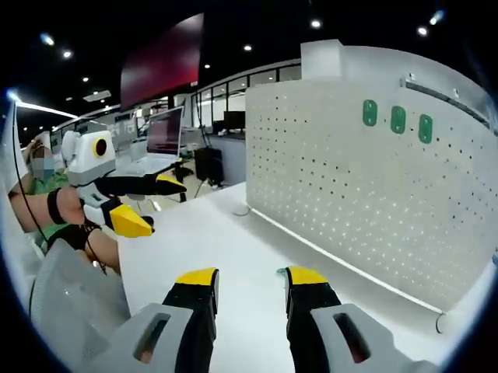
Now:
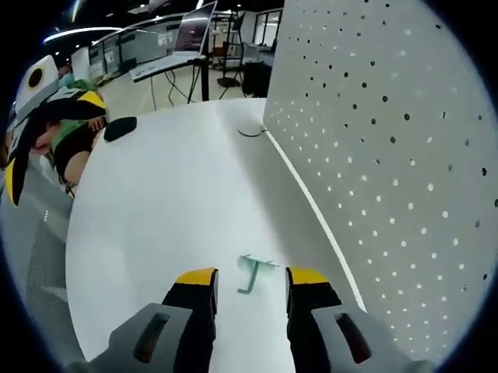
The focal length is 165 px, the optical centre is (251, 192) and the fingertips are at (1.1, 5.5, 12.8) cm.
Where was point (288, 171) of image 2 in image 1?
[283, 231]
